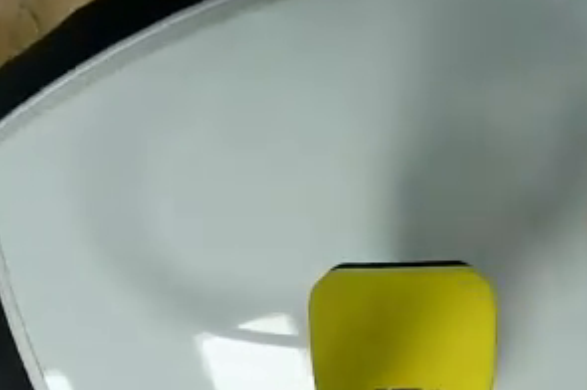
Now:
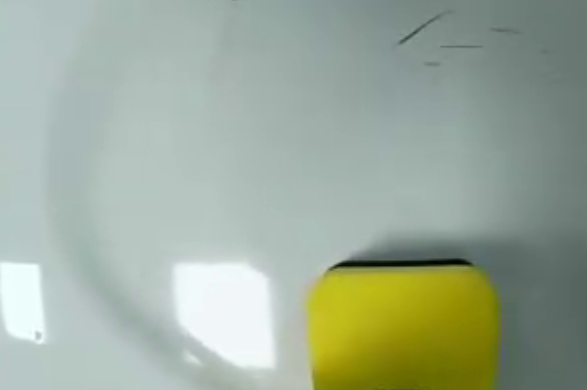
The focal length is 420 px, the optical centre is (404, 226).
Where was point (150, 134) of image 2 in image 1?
out of view
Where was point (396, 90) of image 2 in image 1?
out of view
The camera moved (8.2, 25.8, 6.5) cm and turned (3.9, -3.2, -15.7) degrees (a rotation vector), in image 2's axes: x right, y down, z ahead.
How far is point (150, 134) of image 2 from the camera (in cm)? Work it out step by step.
Same point in image 1: out of view, so can't triangulate
Estimated depth ≈ 13.1 cm
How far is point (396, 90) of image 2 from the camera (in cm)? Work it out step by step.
Same point in image 1: out of view, so can't triangulate
Estimated depth ≈ 12.9 cm
